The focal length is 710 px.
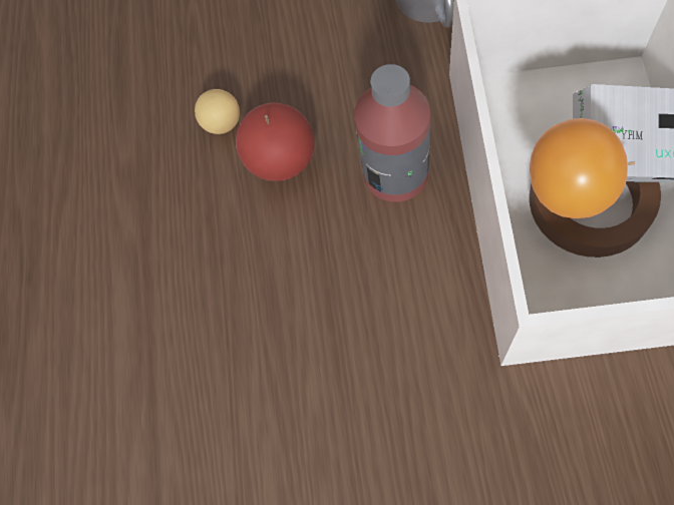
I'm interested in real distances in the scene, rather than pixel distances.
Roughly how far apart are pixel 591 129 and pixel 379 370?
0.261m

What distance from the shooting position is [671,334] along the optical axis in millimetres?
553

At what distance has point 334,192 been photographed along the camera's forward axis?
2.226 feet

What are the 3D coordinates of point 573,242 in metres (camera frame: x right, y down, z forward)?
(0.205, -0.008, 0.609)

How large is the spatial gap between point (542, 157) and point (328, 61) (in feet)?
0.957

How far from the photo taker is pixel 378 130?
56.9cm

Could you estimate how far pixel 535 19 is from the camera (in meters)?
0.634

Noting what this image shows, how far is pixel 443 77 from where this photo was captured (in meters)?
0.714

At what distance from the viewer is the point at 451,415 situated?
589 mm

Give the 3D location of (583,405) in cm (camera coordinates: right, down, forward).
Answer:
(20.4, 12.7, 58.1)

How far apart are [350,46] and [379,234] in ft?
0.707

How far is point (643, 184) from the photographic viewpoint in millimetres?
619

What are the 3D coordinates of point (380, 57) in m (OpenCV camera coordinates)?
(0.045, -0.200, 0.731)

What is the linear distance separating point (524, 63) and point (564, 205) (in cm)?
22.5

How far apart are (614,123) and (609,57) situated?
0.150 metres

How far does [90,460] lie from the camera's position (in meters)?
0.609

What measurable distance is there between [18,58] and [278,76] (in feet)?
0.923

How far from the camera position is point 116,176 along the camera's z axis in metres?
0.710
